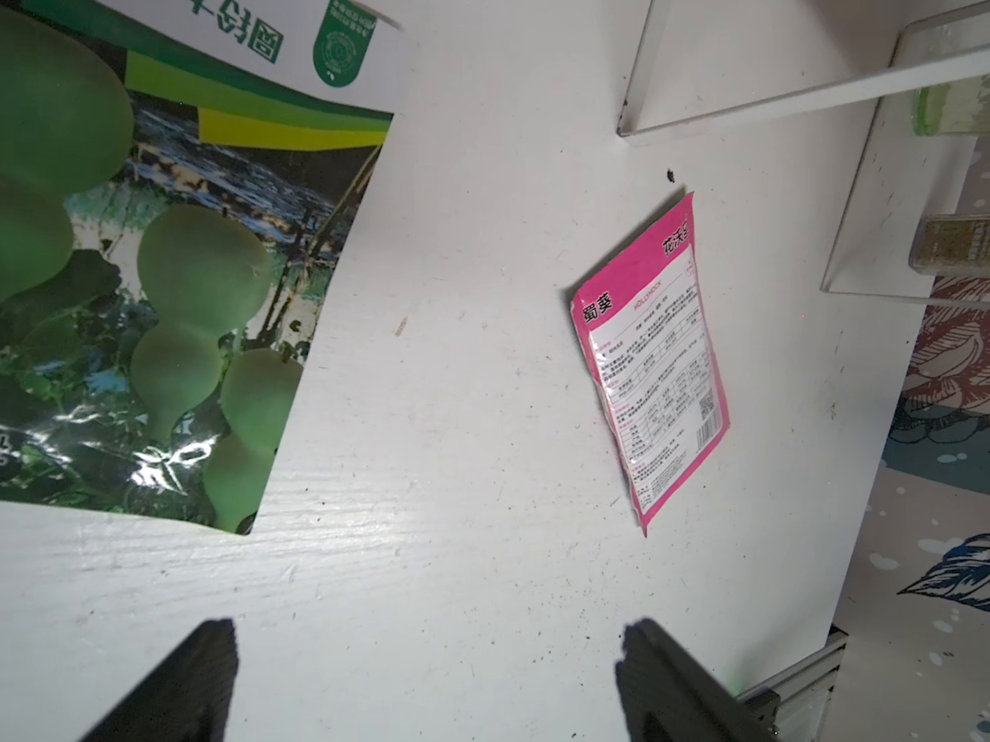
**Is the pink packet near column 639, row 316 less than 50 centimeters away from the gripper tips or not? Answer yes or no.**
yes

